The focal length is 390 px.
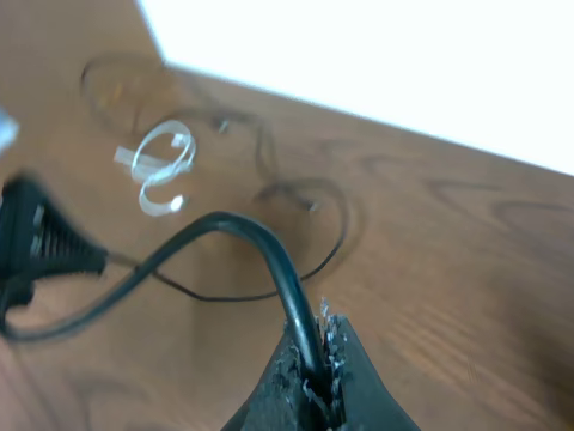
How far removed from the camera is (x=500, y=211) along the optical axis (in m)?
0.50

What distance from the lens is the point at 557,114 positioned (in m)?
0.47

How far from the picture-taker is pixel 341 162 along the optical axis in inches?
24.31

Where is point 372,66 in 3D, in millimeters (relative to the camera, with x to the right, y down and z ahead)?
(135, -233, 599)

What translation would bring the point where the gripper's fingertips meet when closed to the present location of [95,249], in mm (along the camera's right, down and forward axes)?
(-135, -11, 175)

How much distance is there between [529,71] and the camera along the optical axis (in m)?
0.46

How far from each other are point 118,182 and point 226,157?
0.19 metres

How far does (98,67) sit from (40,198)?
0.72m

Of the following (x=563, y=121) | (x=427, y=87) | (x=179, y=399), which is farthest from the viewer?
(x=427, y=87)

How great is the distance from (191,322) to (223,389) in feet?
0.31

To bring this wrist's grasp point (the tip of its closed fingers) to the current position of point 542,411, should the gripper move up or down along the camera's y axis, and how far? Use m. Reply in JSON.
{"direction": "down", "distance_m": 0.152}

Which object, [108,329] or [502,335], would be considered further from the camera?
[108,329]

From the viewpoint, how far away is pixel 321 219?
21.71 inches

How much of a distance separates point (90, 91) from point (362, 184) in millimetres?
632

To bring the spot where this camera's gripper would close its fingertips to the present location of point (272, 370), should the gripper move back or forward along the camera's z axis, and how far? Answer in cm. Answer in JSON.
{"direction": "back", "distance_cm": 2.0}

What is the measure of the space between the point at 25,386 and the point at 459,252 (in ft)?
1.80

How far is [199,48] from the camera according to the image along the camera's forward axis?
0.84 meters

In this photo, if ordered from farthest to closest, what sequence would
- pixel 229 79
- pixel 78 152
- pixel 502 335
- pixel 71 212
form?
pixel 229 79 > pixel 78 152 > pixel 71 212 > pixel 502 335

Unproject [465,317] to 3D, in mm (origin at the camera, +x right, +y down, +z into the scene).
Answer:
(201, 115, 422)

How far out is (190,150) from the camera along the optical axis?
710mm

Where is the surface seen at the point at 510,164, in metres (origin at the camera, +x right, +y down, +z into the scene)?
(0.328, -0.075, 0.549)

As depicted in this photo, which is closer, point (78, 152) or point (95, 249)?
point (95, 249)

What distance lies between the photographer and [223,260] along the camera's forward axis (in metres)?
0.54

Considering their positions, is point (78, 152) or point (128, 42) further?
point (128, 42)

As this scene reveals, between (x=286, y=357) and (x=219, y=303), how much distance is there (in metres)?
0.43

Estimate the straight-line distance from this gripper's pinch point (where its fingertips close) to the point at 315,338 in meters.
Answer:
0.01

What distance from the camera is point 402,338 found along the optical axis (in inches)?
16.62
